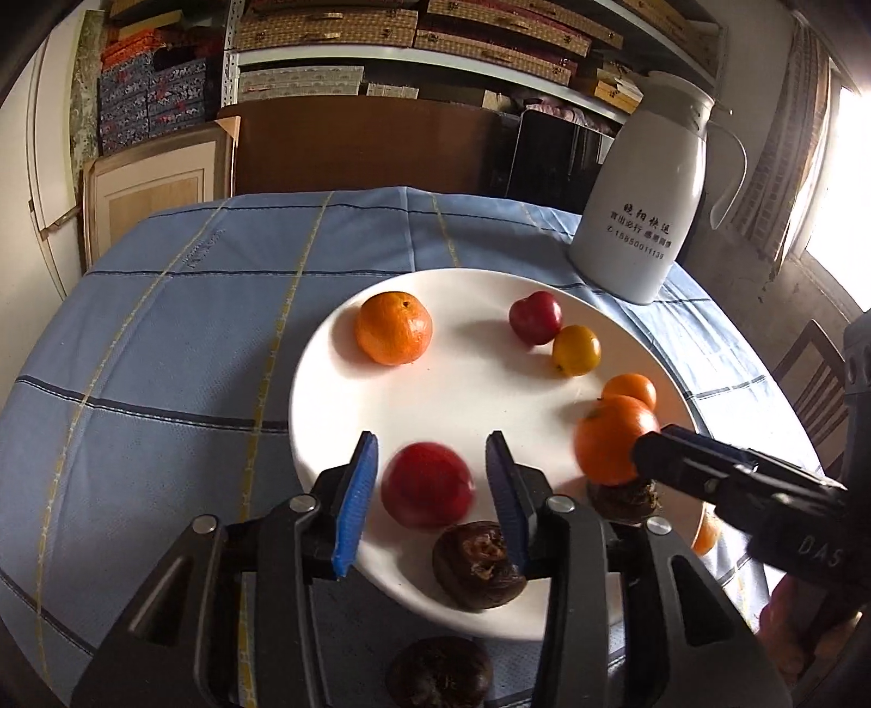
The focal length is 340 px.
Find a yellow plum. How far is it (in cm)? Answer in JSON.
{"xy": [576, 351], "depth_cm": 21.4}
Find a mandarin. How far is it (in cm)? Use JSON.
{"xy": [395, 326], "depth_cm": 18.5}
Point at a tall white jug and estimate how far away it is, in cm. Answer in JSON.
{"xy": [643, 217], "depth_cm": 29.5}
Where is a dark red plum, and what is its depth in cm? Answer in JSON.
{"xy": [535, 316], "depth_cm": 23.0}
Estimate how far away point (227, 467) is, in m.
0.151
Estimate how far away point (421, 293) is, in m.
0.241
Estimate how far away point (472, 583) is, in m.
0.103
